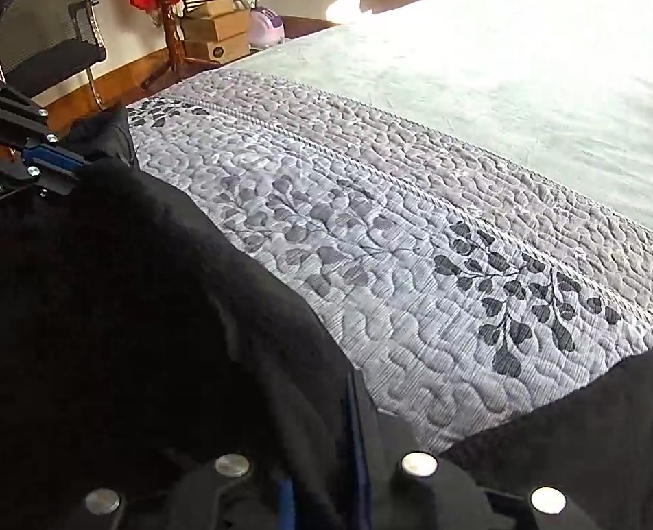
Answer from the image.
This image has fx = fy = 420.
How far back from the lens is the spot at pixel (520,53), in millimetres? 861 millimetres or so.
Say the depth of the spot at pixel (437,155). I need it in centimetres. I'd estimate 52.5 centimetres.
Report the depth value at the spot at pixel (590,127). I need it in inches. Looks like 23.5 inches.
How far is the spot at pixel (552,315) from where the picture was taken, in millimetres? Around 333 millimetres.
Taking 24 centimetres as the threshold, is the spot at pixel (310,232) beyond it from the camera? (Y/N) Y
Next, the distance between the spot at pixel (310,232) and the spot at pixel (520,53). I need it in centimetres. They're about 82.7 centimetres apart.
